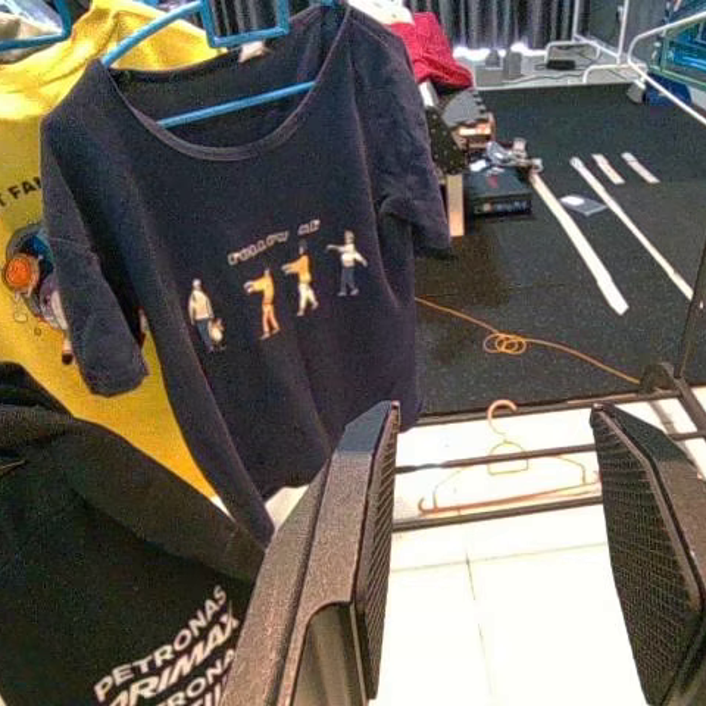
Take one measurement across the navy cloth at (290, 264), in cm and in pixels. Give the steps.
Real span ≈ 36.3 cm
Endpoints: (69, 320), (446, 226)
Span in the image = √((446 - 69)² + (320 - 226)²) = 389 px
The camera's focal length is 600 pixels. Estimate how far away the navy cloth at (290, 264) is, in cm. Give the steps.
Distance = focal length × real span / span in the image = 600 × 36.3 / 389 = 56.0 cm
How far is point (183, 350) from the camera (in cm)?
53.8
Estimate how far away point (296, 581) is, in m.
0.070
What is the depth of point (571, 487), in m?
1.077
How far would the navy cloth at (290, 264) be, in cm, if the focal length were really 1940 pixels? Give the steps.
Distance = focal length × real span / span in the image = 1940 × 36.3 / 389 = 181.0 cm
